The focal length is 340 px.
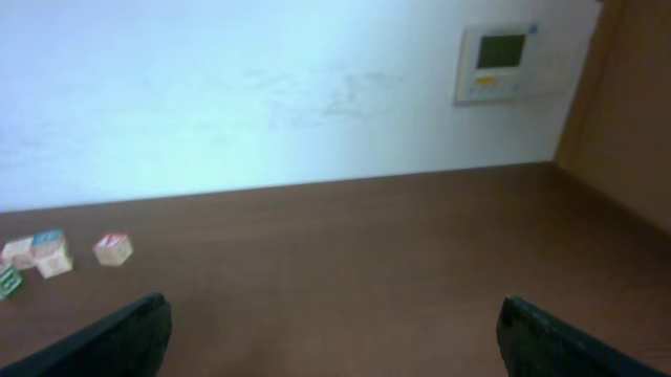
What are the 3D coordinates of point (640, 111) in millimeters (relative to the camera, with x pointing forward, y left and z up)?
(535, -488, 121)

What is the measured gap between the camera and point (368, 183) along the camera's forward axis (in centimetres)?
64.6

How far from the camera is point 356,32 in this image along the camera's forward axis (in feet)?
1.744

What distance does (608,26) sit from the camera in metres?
0.564

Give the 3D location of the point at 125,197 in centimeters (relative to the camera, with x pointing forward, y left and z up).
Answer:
(62.4, 38.2, -1.8)

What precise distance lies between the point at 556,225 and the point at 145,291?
585mm

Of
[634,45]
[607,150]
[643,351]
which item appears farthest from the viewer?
[607,150]

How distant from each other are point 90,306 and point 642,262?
0.693 meters

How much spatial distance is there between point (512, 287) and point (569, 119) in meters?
0.434

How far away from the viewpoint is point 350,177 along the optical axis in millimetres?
668

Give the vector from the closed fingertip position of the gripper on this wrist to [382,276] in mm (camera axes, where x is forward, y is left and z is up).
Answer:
(336, -63, -79)

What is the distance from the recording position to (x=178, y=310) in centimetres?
39.5

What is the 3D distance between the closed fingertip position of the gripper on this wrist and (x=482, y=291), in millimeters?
367

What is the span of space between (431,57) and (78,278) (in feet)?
2.028

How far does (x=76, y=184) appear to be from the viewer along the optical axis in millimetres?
598

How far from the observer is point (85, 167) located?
585 mm

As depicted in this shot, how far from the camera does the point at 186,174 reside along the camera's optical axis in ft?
2.026

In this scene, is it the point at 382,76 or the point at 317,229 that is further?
the point at 382,76

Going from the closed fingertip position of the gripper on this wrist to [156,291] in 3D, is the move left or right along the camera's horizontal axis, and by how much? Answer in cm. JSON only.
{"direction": "left", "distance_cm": 21.9}

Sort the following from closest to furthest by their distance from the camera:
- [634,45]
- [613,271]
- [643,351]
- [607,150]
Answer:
[643,351] → [613,271] → [634,45] → [607,150]

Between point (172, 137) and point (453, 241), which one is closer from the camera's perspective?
point (453, 241)

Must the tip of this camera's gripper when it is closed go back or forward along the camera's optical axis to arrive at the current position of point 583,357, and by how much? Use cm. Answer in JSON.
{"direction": "back", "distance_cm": 3.1}

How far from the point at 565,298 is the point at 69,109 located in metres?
0.745

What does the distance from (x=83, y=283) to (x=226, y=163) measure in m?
0.279

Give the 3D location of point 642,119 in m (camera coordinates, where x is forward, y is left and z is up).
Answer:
(0.534, -0.491, 0.107)

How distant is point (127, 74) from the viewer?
0.520 m

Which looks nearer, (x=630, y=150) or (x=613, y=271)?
(x=613, y=271)
